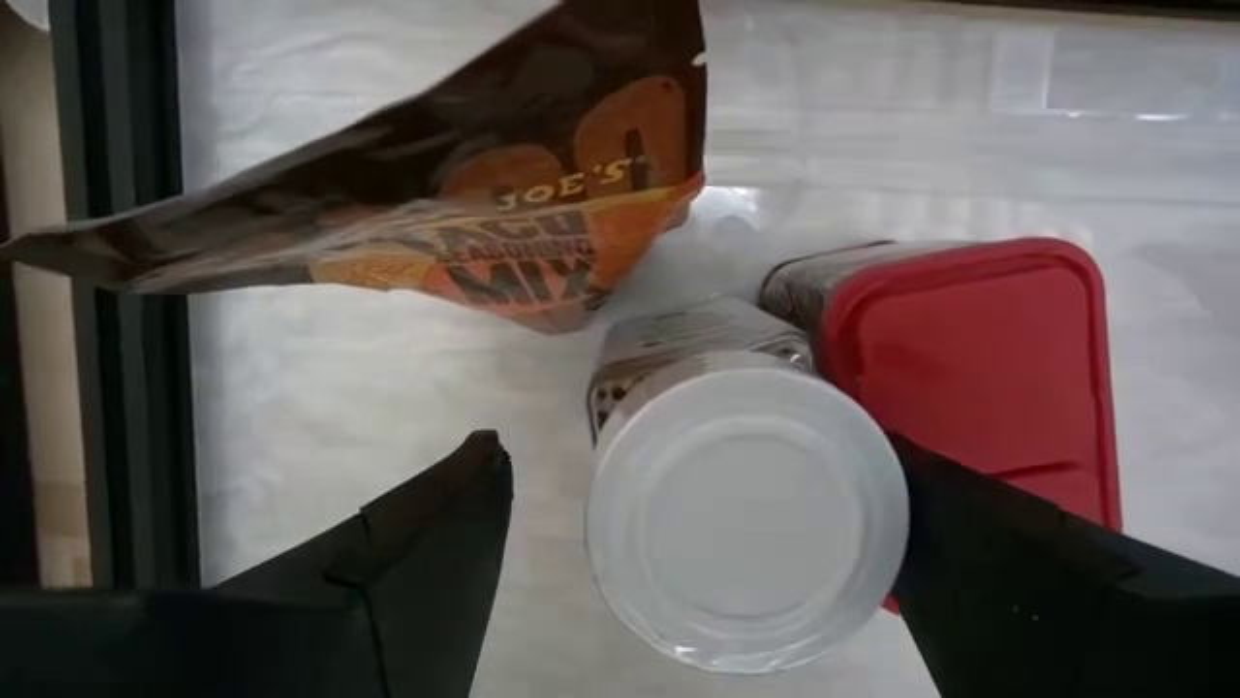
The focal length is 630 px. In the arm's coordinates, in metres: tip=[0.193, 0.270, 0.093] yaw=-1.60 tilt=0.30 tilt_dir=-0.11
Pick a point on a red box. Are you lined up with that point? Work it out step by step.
Red box: at (979, 359)
Spot straight below the gripper: (683, 464)
Error right in the image ≈ 0.050 m
Error up in the image ≈ 0.018 m
Image right, in the arm's axes = (cos(yaw), sin(yaw)) = (cos(-1.60), sin(-1.60)) = (-0.029, -1.000)
Image up, in the arm's axes = (-sin(yaw), cos(yaw)) = (1.000, -0.029)
Move = error right × image right + error up × image up = 0.050 × (-0.029, -1.000) + 0.018 × (1.000, -0.029) = (0.017, -0.051) m
Goal = tip + move = (0.193, 0.270) + (0.017, -0.051) = (0.210, 0.219) m
Length of the move = √(0.017² + (-0.051)²) = 0.054 m
Lined up (within 0.02 m)? 0.054 ≥ 0.02, so no
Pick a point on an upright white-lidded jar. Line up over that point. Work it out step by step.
Upright white-lidded jar: at (746, 505)
Spot straight below the gripper: (683, 464)
Error right in the image ≈ 0.005 m
Error up in the image ≈ 0.001 m
Image right, in the arm's axes = (cos(yaw), sin(yaw)) = (cos(-1.60), sin(-1.60)) = (-0.029, -1.000)
Image up, in the arm's axes = (-sin(yaw), cos(yaw)) = (1.000, -0.029)
Move = error right × image right + error up × image up = 0.005 × (-0.029, -1.000) + 0.001 × (1.000, -0.029) = (0.001, -0.005) m
Goal = tip + move = (0.193, 0.270) + (0.001, -0.005) = (0.194, 0.265) m
Length of the move = √(0.001² + (-0.005)²) = 0.005 m
Lined up before the move (within 0.02 m)? 0.005 < 0.02, so yes
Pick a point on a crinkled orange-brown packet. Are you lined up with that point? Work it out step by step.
Crinkled orange-brown packet: at (465, 194)
Spot straight below the gripper: (683, 464)
Error right in the image ≈ -0.031 m
Error up in the image ≈ 0.041 m
Image right, in the arm's axes = (cos(yaw), sin(yaw)) = (cos(-1.60), sin(-1.60)) = (-0.029, -1.000)
Image up, in the arm's axes = (-sin(yaw), cos(yaw)) = (1.000, -0.029)
Move = error right × image right + error up × image up = -0.031 × (-0.029, -1.000) + 0.041 × (1.000, -0.029) = (0.042, 0.030) m
Goal = tip + move = (0.193, 0.270) + (0.042, 0.030) = (0.235, 0.300) m
Length of the move = √(0.042² + 0.030²) = 0.052 m
Lined up (within 0.02 m)? 0.052 ≥ 0.02, so no
